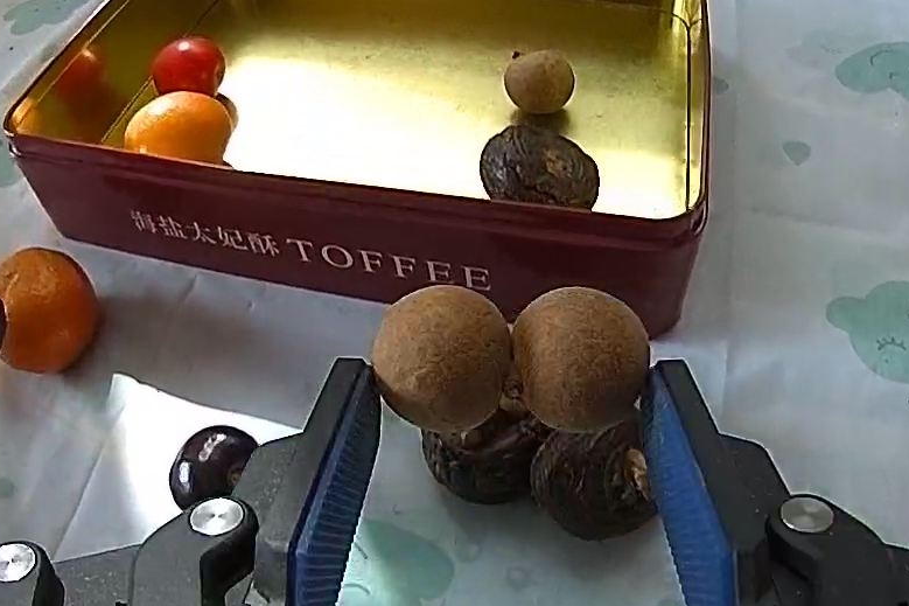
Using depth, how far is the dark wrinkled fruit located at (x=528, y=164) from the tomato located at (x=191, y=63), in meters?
0.149 meters
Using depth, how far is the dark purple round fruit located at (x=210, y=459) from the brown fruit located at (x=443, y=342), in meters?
0.094 meters
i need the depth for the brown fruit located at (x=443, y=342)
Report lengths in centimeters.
10.7 centimeters
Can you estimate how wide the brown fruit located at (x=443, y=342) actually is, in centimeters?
2.1 centimeters
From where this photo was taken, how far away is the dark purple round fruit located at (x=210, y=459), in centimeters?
16.0 centimeters
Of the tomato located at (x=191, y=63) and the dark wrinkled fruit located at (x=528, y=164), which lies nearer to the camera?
The dark wrinkled fruit
